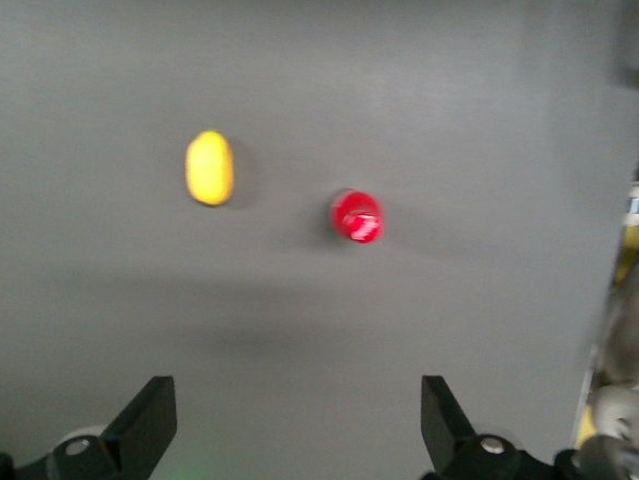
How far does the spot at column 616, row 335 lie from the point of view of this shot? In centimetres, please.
I'd say 61.0 centimetres.

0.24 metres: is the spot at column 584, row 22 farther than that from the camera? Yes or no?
yes

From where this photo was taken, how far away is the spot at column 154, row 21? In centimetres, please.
I'd say 49.9 centimetres.

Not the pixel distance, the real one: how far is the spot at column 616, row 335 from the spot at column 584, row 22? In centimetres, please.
Looks like 43.5 centimetres.

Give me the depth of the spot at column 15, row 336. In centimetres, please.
About 56.6 centimetres.

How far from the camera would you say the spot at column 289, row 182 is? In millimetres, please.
About 538 millimetres.

